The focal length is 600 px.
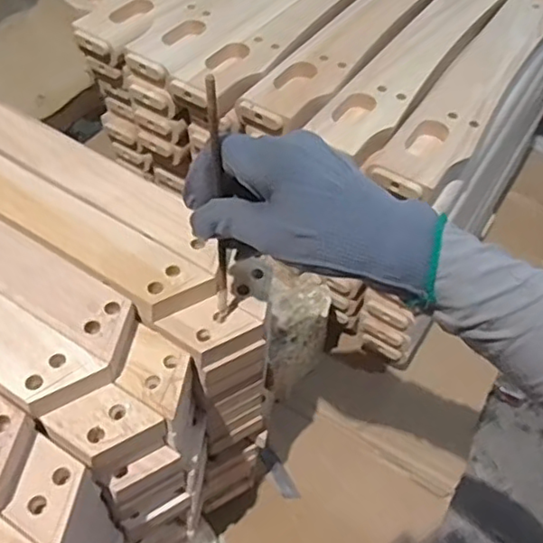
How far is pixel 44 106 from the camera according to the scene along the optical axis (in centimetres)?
90.0

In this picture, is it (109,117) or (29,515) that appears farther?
(109,117)

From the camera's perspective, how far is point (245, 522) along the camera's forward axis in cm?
64.3

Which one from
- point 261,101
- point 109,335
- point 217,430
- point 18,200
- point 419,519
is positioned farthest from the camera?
point 419,519

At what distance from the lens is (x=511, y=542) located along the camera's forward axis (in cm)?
136.0

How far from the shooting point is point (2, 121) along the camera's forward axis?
1.654 feet

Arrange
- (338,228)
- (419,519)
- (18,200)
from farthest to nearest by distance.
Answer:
(419,519)
(18,200)
(338,228)

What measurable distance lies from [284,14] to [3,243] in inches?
17.04

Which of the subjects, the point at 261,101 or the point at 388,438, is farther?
the point at 388,438

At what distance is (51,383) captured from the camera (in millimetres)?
360

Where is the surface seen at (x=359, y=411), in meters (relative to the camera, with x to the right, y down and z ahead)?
(0.104, 0.166, 0.721)

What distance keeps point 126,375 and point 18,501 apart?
0.296ft

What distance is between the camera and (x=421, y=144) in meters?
0.569

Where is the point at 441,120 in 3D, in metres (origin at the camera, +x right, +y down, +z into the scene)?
(0.166, -0.147, 0.579)

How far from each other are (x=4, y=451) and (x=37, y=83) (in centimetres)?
72.6

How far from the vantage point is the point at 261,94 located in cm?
59.4

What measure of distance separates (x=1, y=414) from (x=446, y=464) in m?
0.499

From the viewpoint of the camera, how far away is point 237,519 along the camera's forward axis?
0.645 metres

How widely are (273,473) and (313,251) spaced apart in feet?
1.470

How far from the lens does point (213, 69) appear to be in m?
0.627

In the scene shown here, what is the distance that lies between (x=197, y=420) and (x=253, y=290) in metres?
0.111

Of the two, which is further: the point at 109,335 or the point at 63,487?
the point at 109,335

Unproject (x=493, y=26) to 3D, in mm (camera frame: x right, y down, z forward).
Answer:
(261, -288, 689)
